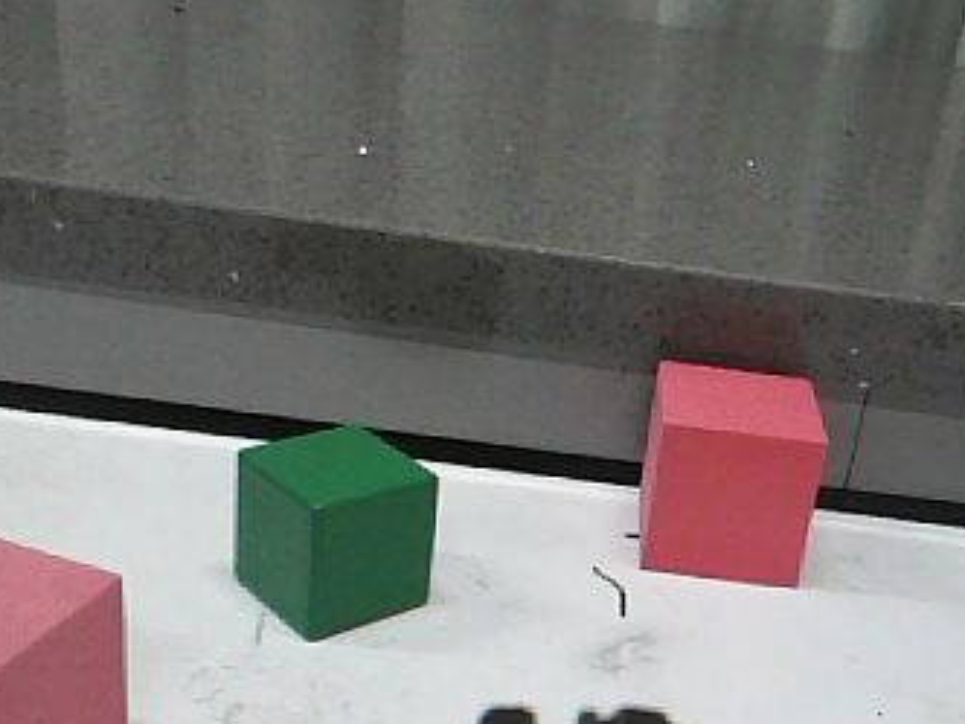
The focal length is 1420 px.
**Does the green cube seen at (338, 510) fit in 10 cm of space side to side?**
Yes

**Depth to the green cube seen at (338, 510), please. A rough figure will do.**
Roughly 44 cm

